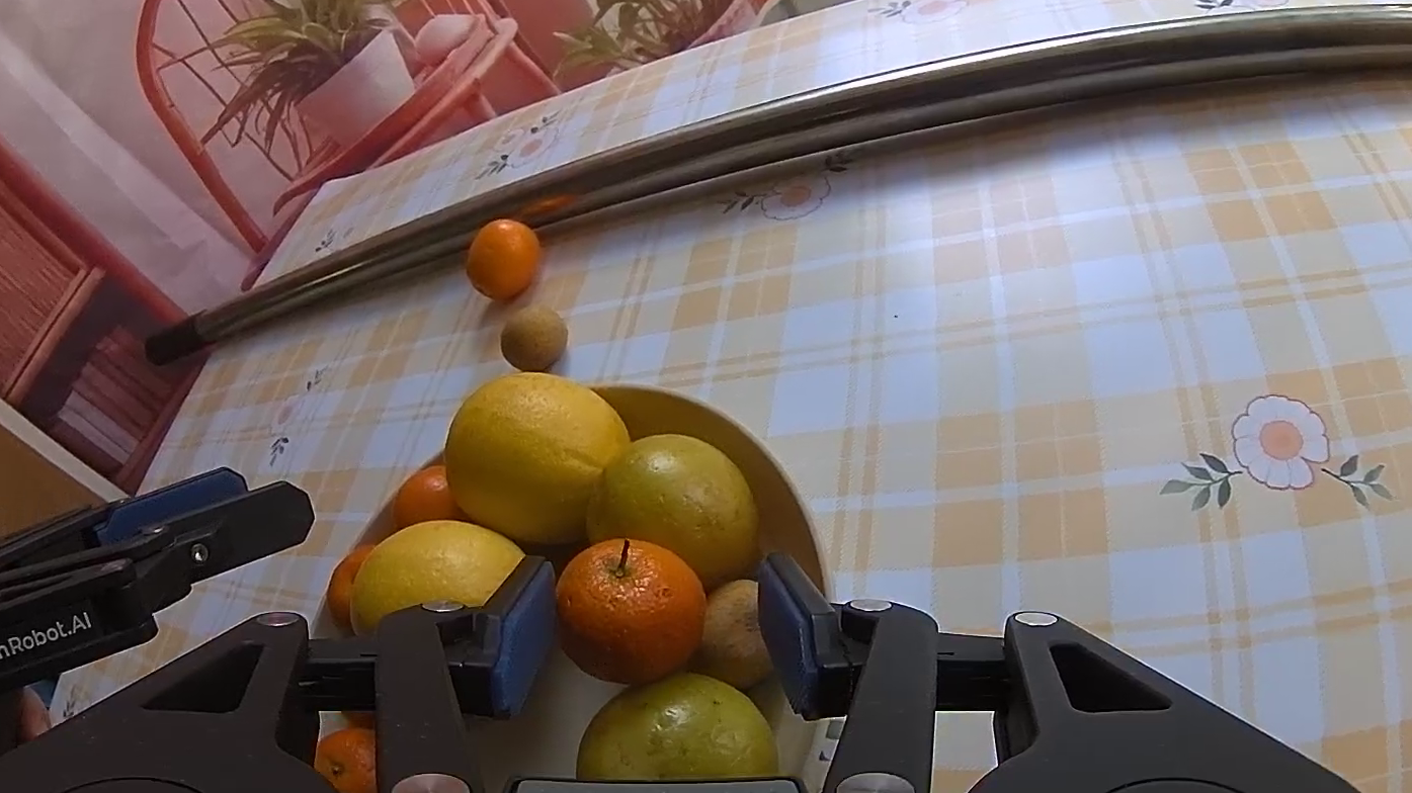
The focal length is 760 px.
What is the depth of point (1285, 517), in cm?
14.2
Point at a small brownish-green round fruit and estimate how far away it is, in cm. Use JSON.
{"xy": [534, 333], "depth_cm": 31.1}
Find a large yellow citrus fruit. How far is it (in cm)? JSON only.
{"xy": [427, 561], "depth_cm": 20.5}
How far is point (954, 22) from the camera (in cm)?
33.9
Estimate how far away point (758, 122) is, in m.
0.32
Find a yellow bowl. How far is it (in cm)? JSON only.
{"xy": [534, 743], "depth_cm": 21.0}
